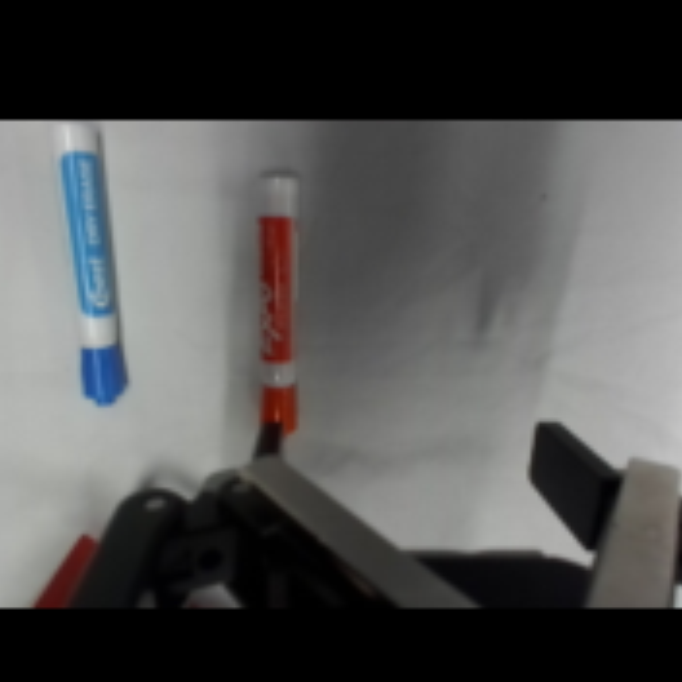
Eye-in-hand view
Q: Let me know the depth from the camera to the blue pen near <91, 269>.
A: about 8.0 inches
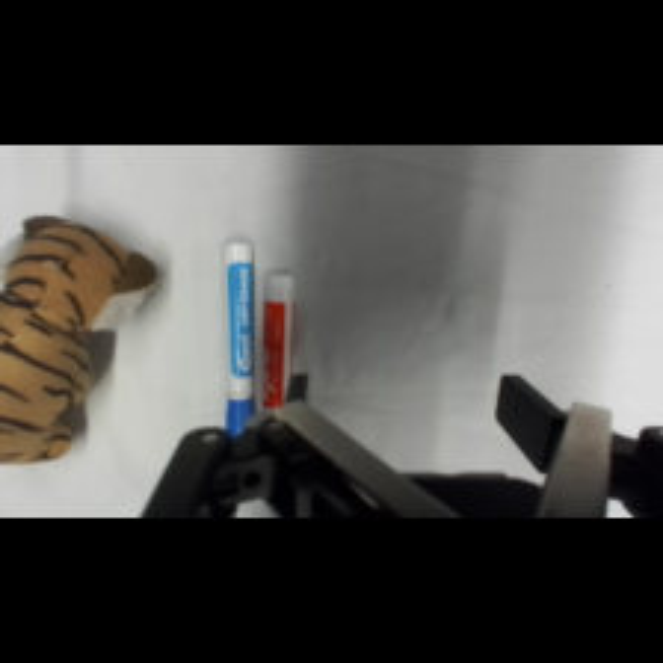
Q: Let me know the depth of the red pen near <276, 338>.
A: about 8.7 inches
